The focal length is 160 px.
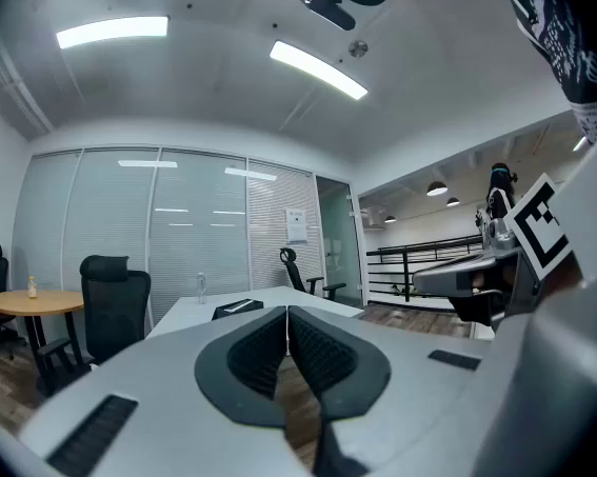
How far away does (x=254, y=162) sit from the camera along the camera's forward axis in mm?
1951

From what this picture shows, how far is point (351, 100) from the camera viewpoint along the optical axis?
2306 mm

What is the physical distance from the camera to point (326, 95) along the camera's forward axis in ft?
7.08

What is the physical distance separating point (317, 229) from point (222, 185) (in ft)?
4.71

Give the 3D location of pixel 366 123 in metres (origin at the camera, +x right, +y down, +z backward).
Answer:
(1.430, -2.305, -2.674)

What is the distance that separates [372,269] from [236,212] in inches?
128.32

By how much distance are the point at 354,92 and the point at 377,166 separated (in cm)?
144.7

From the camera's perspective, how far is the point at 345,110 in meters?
2.49

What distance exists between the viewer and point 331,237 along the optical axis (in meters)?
2.93

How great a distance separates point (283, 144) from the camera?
2257mm

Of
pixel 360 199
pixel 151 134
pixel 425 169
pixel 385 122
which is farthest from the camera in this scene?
pixel 360 199

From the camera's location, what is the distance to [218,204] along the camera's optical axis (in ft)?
5.38

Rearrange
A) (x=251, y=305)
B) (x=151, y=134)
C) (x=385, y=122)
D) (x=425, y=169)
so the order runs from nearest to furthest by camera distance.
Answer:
1. (x=251, y=305)
2. (x=151, y=134)
3. (x=425, y=169)
4. (x=385, y=122)

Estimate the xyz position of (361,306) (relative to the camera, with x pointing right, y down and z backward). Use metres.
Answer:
(1.153, 1.242, -2.695)

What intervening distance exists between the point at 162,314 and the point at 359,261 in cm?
296.6

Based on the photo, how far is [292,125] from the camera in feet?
7.86

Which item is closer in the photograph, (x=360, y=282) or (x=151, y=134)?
(x=151, y=134)

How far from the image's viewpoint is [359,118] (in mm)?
2696

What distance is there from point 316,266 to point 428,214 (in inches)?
132.67

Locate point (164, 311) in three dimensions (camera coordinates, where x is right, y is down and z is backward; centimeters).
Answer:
(-130.9, 74.5, -119.6)

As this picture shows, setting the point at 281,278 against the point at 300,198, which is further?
the point at 300,198

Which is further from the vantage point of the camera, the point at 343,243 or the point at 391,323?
the point at 343,243

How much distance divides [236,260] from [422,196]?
433.3 cm
